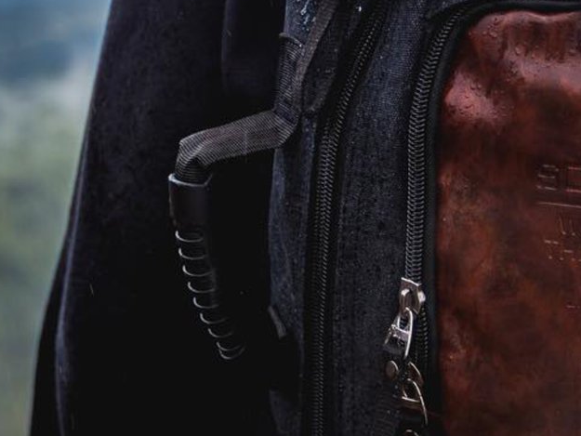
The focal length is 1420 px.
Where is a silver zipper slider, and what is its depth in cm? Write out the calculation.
Location: (403, 327)
Endpoints: (390, 378), (415, 281)
Apparent size = √((415 - 390)² + (378 - 281)²) = 100 px
Real size ≈ 4.8 cm
Distance = focal length × real size / apparent size = 1420 × 4.8 / 100 = 68.2 cm
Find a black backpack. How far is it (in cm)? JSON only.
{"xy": [546, 195], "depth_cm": 65.0}
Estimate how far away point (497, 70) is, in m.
0.65
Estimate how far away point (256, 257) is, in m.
0.78
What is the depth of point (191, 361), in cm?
80.8
